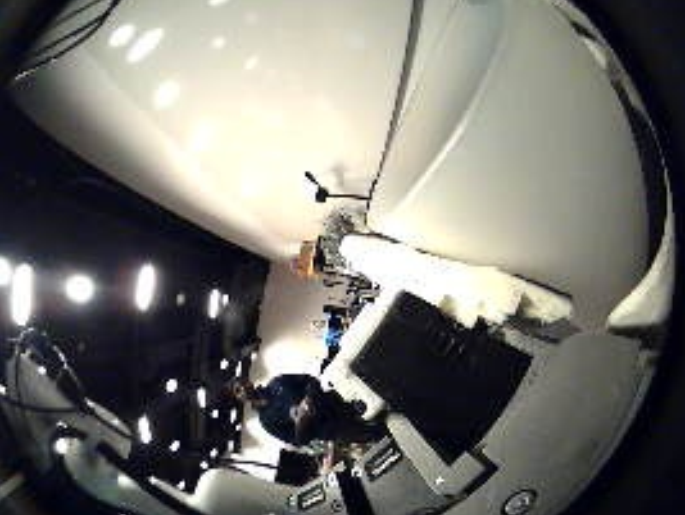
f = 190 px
1. is the camera less than 40 centimetres away from the spot at 183,152
a: Yes b: No
b
2. is the camera less than 100 centimetres away from the spot at 309,116
a: Yes b: No
a
3. is the camera less than 200 centimetres away from the spot at 168,147
a: Yes b: No
a
